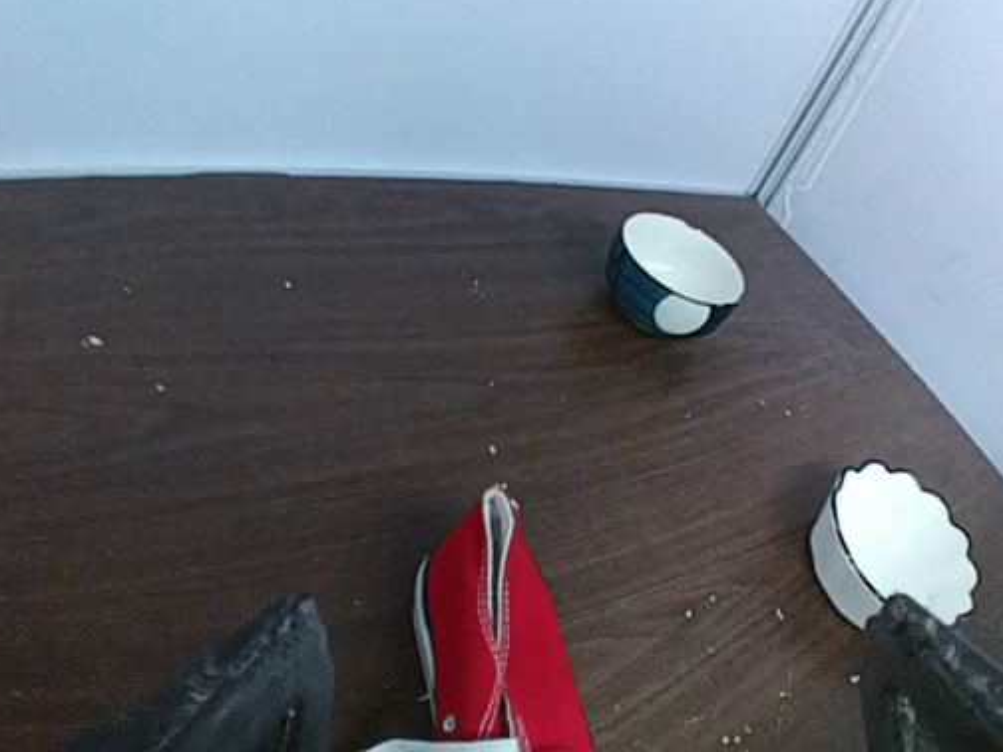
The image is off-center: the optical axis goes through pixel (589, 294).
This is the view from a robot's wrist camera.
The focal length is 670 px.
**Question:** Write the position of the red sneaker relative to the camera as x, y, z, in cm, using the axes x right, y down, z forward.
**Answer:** (-4.3, 13.6, 24.9)

